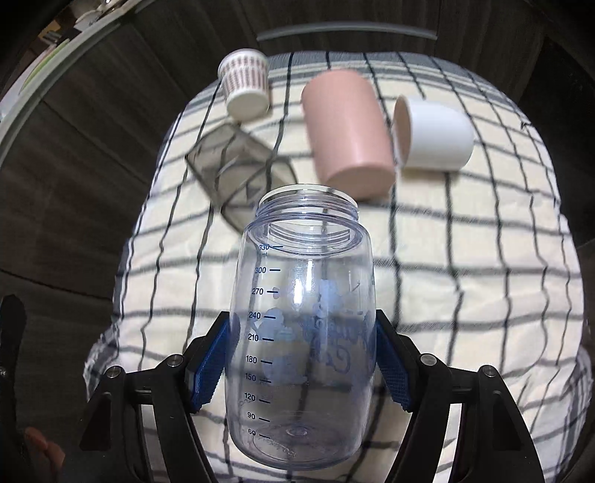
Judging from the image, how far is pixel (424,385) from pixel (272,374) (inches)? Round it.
around 2 in

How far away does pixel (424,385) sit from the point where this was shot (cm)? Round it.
around 6 cm

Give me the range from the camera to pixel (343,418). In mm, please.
around 75 mm

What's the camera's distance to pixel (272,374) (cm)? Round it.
around 8 cm

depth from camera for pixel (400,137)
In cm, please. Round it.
around 16 cm

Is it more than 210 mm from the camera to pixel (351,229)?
no

